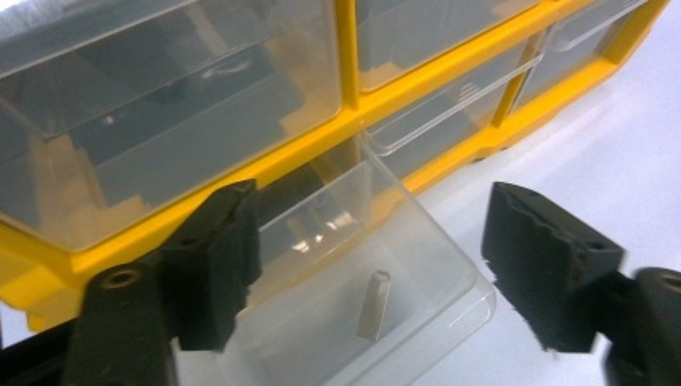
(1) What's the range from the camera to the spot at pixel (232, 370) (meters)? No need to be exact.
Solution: 0.21
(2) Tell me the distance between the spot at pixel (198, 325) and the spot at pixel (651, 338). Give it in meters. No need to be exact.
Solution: 0.08
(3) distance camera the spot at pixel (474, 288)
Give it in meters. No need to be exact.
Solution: 0.12
